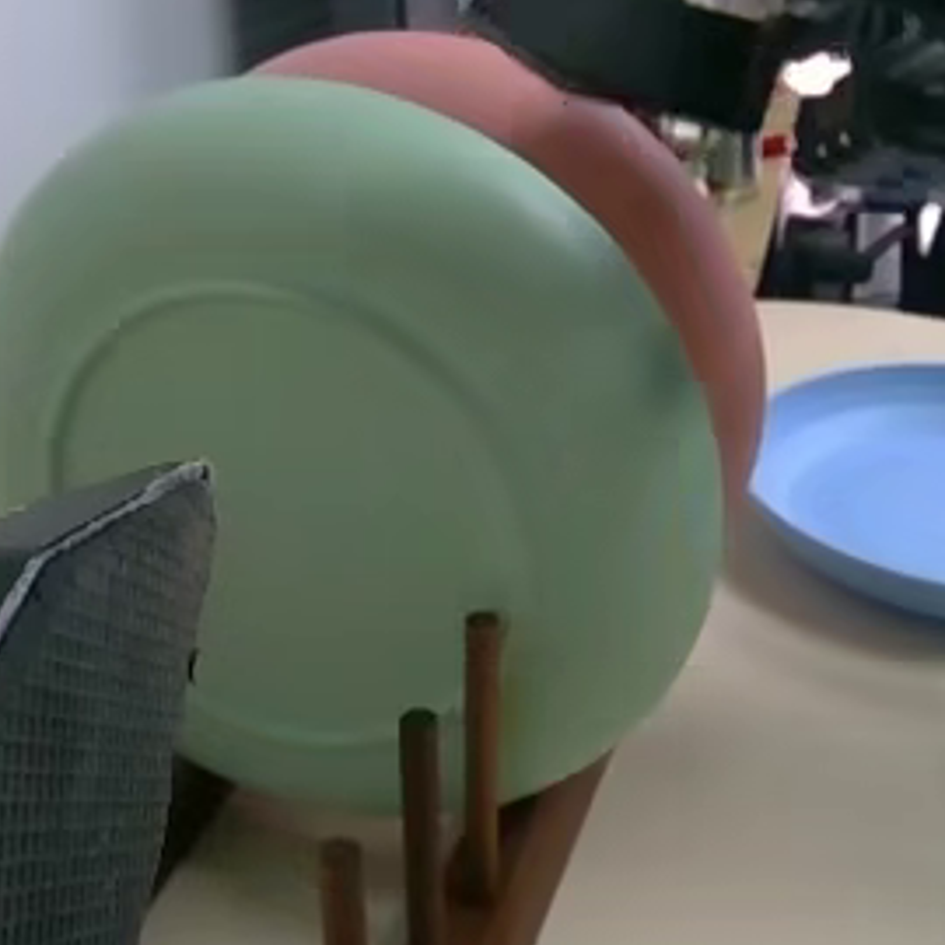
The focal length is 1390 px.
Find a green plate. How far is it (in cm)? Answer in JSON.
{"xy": [299, 285], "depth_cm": 27.9}
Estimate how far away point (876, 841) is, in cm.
37.0
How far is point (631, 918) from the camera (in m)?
0.343
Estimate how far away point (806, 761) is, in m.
0.401
